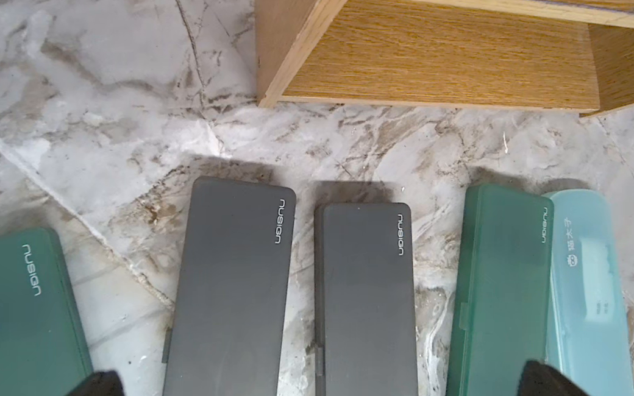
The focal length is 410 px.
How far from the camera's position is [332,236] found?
0.932 feet

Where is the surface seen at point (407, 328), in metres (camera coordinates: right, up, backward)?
(0.063, -0.084, -0.296)

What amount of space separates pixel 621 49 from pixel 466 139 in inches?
6.07

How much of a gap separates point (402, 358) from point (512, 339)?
9.4cm

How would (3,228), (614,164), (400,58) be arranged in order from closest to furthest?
(3,228) → (400,58) → (614,164)

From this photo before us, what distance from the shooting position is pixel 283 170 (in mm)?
303

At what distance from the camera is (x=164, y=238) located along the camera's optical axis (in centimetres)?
27.9

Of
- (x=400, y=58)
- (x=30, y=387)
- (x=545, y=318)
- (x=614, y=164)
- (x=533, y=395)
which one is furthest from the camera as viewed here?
(x=614, y=164)

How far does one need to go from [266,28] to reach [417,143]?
152 millimetres

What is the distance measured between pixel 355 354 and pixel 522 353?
137 millimetres

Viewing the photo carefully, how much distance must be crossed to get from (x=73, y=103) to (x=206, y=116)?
0.274 feet

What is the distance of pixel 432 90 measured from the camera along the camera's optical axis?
1.040ft

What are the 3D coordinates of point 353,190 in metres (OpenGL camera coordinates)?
(0.028, 0.006, -0.318)

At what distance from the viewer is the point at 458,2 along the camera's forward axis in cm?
15.7

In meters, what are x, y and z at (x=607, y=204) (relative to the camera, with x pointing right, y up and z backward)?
(0.278, -0.004, -0.391)

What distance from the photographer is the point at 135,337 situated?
27.2cm

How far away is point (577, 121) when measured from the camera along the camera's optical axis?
0.387 m

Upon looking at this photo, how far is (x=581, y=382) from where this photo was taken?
347 mm

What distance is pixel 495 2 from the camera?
0.519 ft

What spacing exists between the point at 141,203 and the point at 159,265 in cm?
4.0

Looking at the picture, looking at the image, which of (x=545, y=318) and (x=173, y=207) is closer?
(x=173, y=207)

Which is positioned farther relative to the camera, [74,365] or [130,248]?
[130,248]
